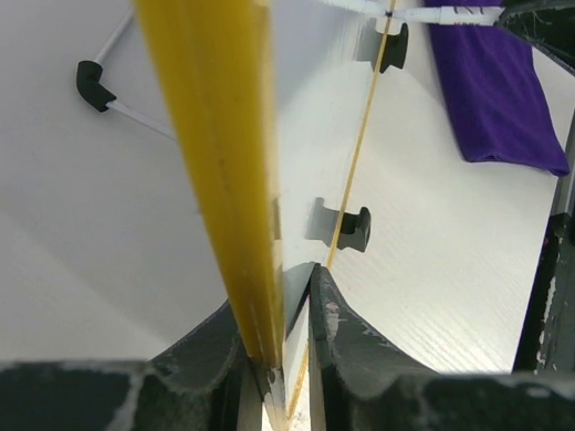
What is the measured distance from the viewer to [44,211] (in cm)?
20.4

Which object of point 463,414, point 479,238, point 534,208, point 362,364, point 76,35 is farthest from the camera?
point 534,208

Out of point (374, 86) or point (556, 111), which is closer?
point (374, 86)

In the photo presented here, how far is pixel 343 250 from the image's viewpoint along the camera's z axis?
0.287 metres

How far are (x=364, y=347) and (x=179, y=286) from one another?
158mm

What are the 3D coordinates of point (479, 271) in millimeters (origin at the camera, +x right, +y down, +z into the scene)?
(142, 41, 352)

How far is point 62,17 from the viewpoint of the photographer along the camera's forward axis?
0.760 feet

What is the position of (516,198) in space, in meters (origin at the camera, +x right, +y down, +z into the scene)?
(0.197, -0.015, 0.406)

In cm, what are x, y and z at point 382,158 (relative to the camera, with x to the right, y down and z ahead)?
(6.5, -3.9, 32.7)

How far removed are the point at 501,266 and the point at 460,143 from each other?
0.334ft

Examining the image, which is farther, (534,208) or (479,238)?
(534,208)

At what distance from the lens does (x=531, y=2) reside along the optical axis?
264mm

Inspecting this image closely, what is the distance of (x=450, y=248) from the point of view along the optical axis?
0.341m

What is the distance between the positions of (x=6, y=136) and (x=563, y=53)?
11.75 inches

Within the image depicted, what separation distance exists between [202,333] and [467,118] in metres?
0.338

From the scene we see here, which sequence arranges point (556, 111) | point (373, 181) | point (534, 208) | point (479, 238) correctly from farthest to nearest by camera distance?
point (556, 111), point (534, 208), point (479, 238), point (373, 181)

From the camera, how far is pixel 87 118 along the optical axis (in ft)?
0.739

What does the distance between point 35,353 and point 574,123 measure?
0.542 metres

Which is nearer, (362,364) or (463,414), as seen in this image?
(463,414)

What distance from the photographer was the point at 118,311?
209 mm

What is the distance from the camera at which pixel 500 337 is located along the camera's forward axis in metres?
0.345

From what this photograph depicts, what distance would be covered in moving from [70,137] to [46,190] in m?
0.028

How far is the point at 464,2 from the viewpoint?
0.411 m
